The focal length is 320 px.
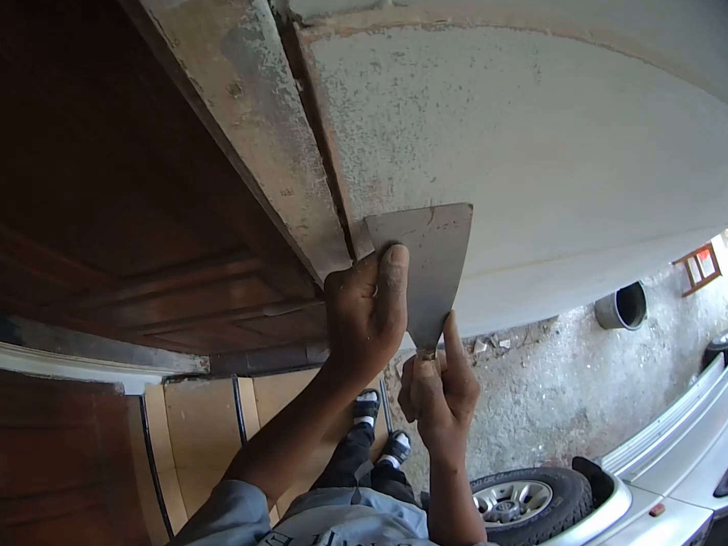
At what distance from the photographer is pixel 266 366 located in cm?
145.2

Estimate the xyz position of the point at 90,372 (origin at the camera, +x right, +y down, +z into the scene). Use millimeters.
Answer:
(-865, 314, 685)

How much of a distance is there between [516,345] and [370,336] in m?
1.659

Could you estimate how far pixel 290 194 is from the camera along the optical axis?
0.167 meters

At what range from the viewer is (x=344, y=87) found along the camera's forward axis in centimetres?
10.1

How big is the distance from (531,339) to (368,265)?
67.66 inches

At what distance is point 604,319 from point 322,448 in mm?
1842

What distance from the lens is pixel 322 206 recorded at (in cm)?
18.8

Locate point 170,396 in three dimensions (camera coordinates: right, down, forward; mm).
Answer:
(-863, 557, 1145)

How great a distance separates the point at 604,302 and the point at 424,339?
193.4cm

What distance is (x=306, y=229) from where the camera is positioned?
21.0cm

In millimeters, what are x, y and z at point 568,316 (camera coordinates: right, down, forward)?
(1266, 255, 1638)

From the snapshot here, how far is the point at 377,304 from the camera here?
0.213 meters

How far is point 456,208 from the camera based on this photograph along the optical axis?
0.202m

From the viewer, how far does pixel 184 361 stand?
1184mm

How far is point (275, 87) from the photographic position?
0.098 metres
